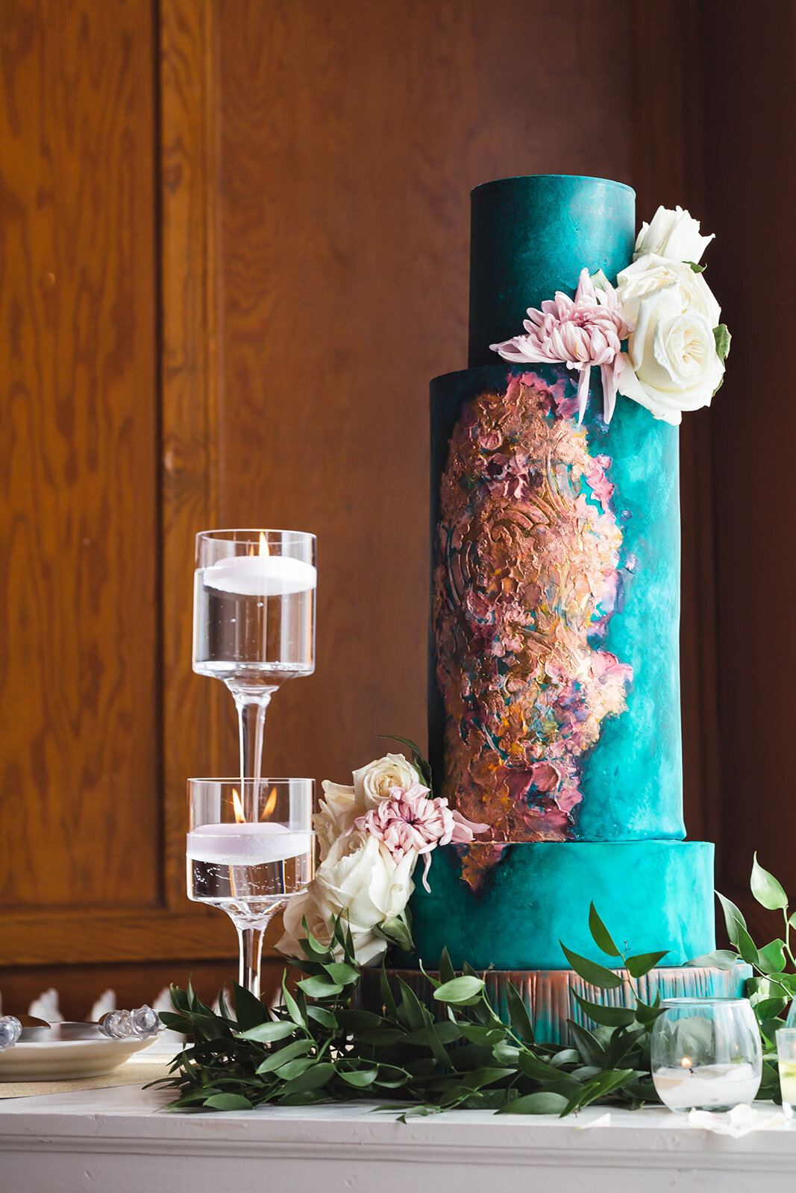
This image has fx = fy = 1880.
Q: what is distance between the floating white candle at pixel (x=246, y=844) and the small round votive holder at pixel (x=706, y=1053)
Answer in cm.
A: about 30.5 centimetres
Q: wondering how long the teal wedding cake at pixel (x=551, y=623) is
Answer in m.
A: about 0.521 metres
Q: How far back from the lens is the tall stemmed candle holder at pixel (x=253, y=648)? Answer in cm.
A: about 119.9 centimetres
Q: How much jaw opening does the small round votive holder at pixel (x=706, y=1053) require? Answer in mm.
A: about 64 millimetres
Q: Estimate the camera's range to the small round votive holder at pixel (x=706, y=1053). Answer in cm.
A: about 107.6 centimetres
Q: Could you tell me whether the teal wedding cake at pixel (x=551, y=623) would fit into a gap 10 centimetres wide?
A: no
